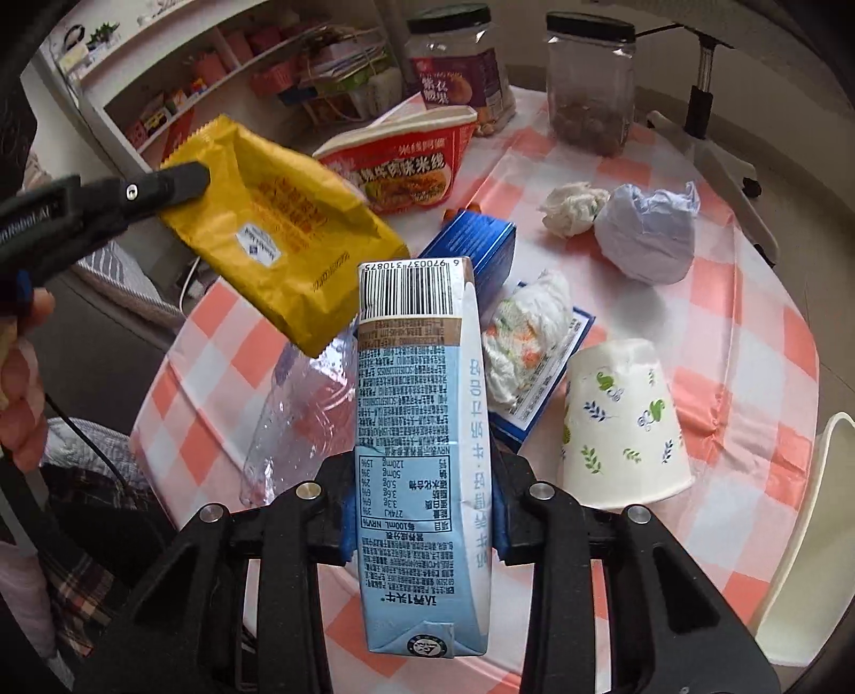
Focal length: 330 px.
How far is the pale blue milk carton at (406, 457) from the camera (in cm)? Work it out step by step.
True size: about 3.6 cm
Opposite edges: (354, 457), (490, 458)
Apparent size = sqrt((490 - 354)^2 + (458 - 457)^2) = 136 px
Depth = focal length * true size / apparent size = 330 * 3.6 / 136 = 8.7 cm
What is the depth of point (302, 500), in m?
0.072
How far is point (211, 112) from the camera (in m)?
0.797
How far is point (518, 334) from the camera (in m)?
0.169
